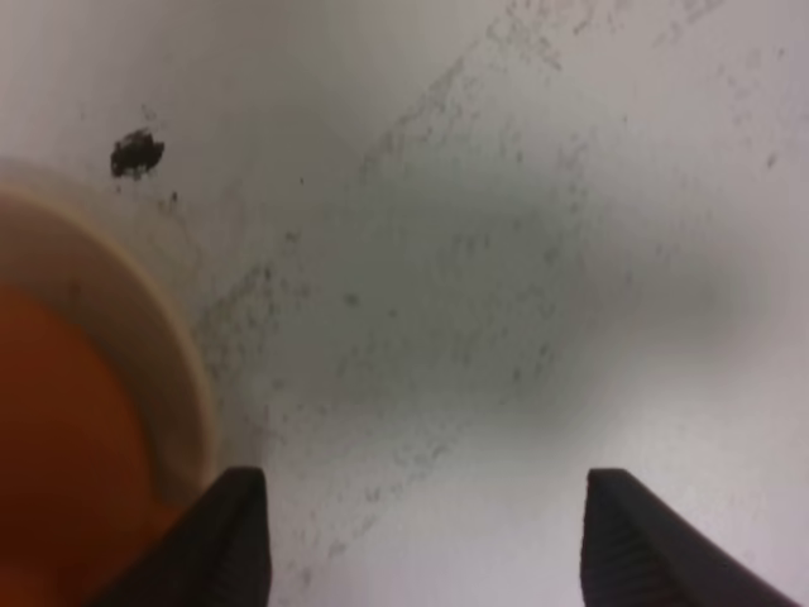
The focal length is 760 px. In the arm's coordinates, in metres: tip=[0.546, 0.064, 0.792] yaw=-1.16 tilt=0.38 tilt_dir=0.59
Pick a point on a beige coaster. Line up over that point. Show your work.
Beige coaster: at (172, 353)
Going straight down, the gripper lands at: (441, 433)
Error right in the image ≈ -0.062 m
Error up in the image ≈ 0.018 m
Image right, in the arm's axes = (cos(yaw), sin(yaw)) = (cos(-1.16), sin(-1.16)) = (0.399, -0.917)
Image up, in the arm's axes = (-sin(yaw), cos(yaw)) = (0.917, 0.399)
Move = error right × image right + error up × image up = -0.062 × (0.399, -0.917) + 0.018 × (0.917, 0.399) = (-0.008, 0.064) m
Target = tip + move = (0.546, 0.064) + (-0.008, 0.064) = (0.538, 0.128) m
Distance to move = √((-0.008)² + 0.064²) = 0.064 m
Lined up before the move (within 0.02 m)? 0.064 ≥ 0.02, so no
